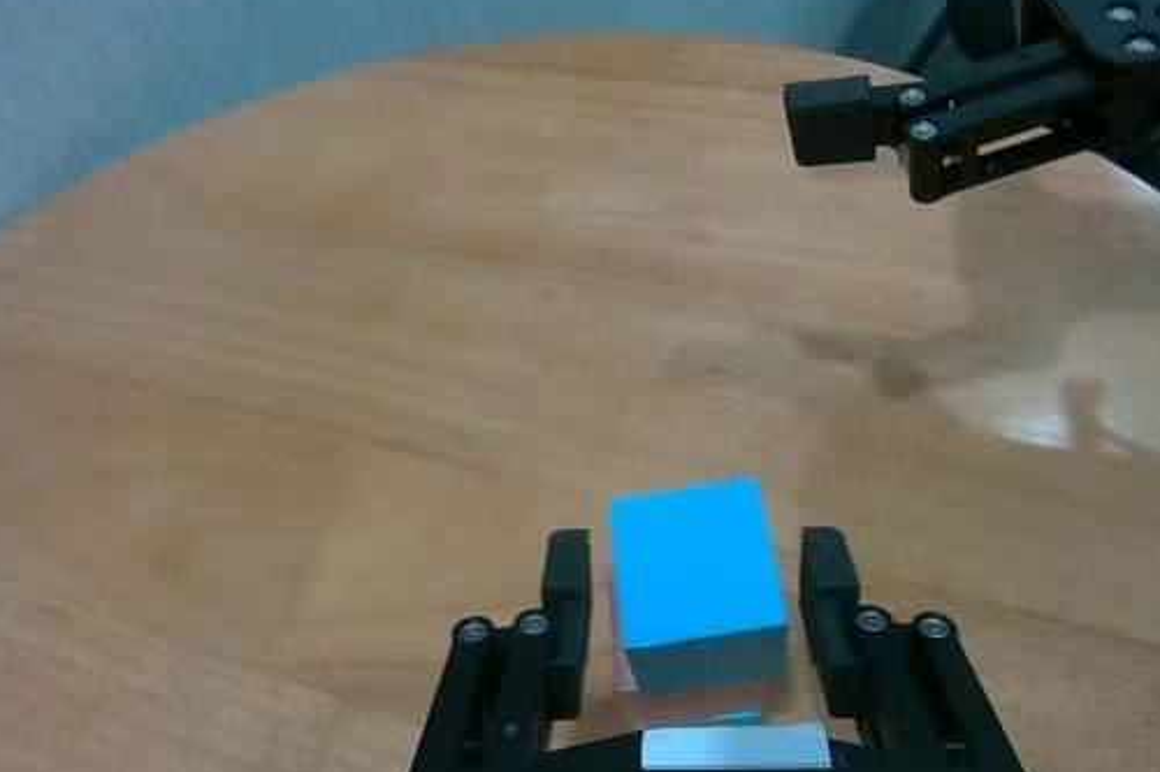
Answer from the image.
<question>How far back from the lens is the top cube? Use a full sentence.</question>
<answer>In camera coordinates, the top cube has a depth of 16.8 cm.</answer>
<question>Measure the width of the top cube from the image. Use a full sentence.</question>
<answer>Side to side, the width of the top cube is about 3.1 cm.</answer>
